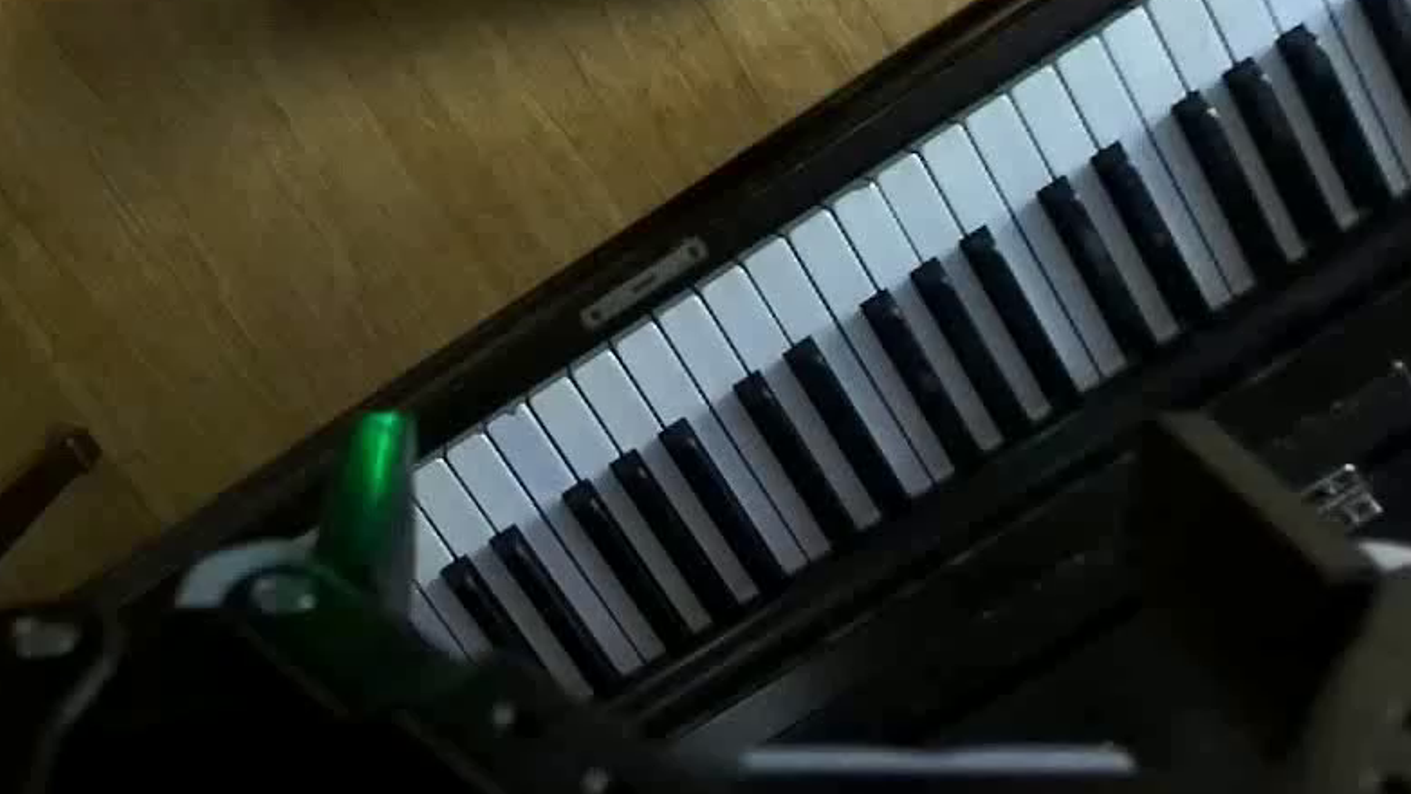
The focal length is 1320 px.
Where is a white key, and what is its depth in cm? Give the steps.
Location: (1040, 96)
Edge pixels: (1029, 74), (1162, 341)
Apparent size = √((1162 − 1029)² + (341 − 74)²) = 298 px
Real size ≈ 14.4 cm
Distance from the camera = focal length × real size ÷ apparent size = 1320 × 14.4 ÷ 298 = 63.8 cm
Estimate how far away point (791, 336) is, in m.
0.62
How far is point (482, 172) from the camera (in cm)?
133.3
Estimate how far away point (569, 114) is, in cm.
132.4
